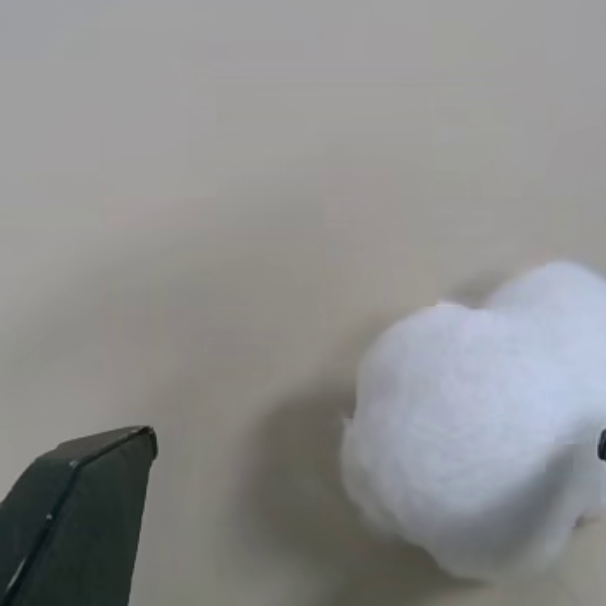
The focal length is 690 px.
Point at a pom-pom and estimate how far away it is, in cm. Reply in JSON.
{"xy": [515, 415], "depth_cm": 10.9}
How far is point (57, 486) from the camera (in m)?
0.073
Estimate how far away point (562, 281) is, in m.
0.127
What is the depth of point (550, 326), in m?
0.117
